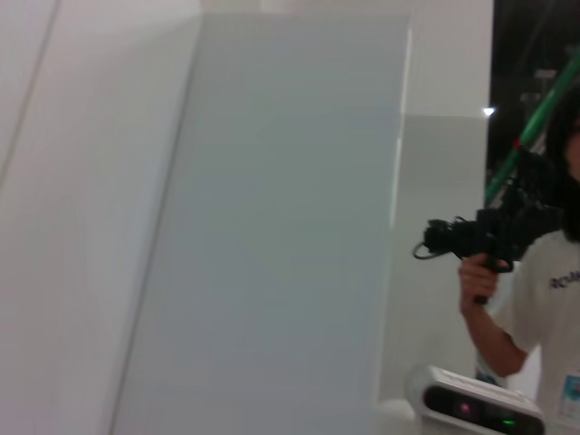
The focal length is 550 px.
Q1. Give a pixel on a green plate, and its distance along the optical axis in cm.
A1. The camera can't see the green plate from here.

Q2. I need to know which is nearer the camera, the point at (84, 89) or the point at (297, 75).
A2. The point at (84, 89) is in front.

